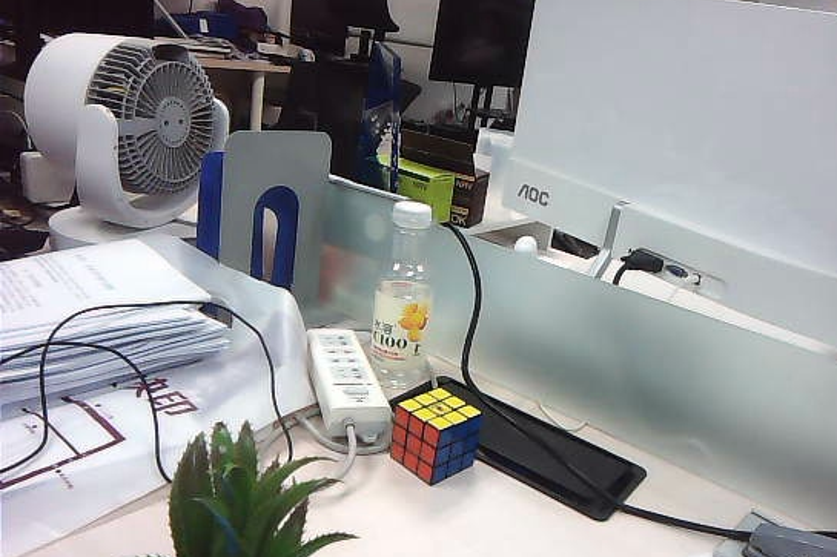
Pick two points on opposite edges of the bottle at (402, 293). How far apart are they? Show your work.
True size: about 20.4 cm
Endpoints: (398, 389), (406, 202)
Size in pixels = sqrt((406 - 398)^2 + (389 - 202)^2) = 187 px
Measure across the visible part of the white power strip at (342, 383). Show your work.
True size: about 6.1 cm
Endpoints: (315, 391), (374, 375)
Size in pixels = sqrt((374 - 315)^2 + (391 - 375)^2) = 61 px
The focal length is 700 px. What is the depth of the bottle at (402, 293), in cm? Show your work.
Distance from the camera = focal length * true size / size in pixels = 700 * 20.4 / 187 = 76.4 cm
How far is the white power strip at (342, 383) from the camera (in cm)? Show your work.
Distance from the camera = focal length * true size / size in pixels = 700 * 6.1 / 61 = 70.0 cm
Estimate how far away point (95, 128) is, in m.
0.821
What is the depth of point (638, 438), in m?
0.747
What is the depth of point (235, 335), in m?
0.707
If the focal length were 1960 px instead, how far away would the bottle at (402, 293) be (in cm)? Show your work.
Distance from the camera = focal length * true size / size in pixels = 1960 * 20.4 / 187 = 213.8 cm
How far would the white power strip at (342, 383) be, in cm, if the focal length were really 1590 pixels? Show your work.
Distance from the camera = focal length * true size / size in pixels = 1590 * 6.1 / 61 = 159.0 cm
